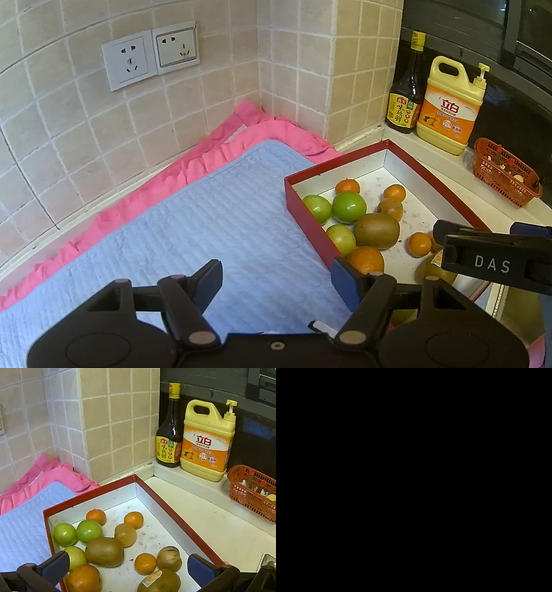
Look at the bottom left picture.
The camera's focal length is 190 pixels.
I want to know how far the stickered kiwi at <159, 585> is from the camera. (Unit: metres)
0.226 metres.
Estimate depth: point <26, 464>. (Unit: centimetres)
50.3 centimetres.
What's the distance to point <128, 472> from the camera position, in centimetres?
56.6 centimetres.
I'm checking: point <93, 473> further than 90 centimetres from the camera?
No.
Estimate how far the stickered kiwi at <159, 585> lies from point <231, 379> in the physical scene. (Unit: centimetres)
51.6 centimetres.
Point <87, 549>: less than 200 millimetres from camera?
No.
